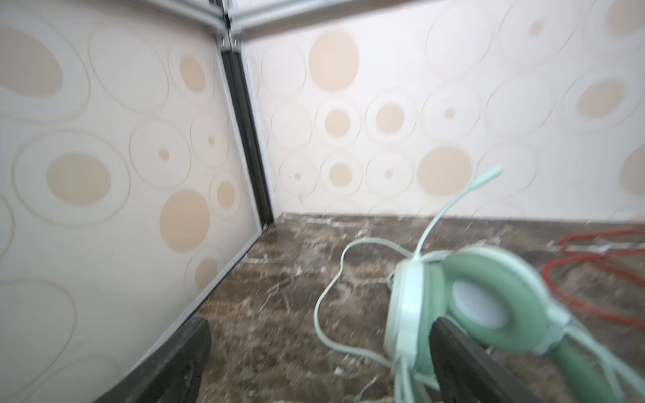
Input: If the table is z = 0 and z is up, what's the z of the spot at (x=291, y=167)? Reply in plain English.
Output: Measured up from the table, the spot at (x=291, y=167) is at 11.3 centimetres.
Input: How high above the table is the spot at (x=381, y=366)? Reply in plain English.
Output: The spot at (x=381, y=366) is 0.0 centimetres above the table.
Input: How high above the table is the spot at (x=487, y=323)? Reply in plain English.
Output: Relative to the table, the height of the spot at (x=487, y=323) is 3.8 centimetres.
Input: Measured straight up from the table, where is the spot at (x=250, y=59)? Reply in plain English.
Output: Measured up from the table, the spot at (x=250, y=59) is at 34.5 centimetres.
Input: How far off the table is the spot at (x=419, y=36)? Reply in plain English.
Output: Measured up from the table, the spot at (x=419, y=36) is at 33.1 centimetres.
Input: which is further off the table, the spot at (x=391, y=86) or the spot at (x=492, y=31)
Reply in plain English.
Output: The one that's higher is the spot at (x=492, y=31).
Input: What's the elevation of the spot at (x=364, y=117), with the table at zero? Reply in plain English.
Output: The spot at (x=364, y=117) is 21.0 centimetres above the table.
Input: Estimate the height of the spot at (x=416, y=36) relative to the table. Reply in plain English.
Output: Relative to the table, the height of the spot at (x=416, y=36) is 33.1 centimetres.
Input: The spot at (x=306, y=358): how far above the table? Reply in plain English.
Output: Relative to the table, the height of the spot at (x=306, y=358) is 0.0 centimetres.
